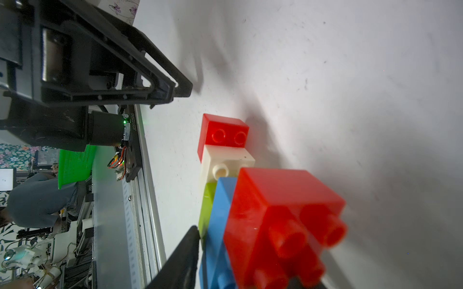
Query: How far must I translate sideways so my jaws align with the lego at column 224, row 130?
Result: Left: 5 millimetres.
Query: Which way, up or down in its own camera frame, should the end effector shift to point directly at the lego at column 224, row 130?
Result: Up.
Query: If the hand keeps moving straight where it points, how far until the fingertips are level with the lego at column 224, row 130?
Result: Around 38 millimetres.
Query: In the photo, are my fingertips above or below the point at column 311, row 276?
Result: Above.
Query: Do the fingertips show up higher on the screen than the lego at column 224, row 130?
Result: No.
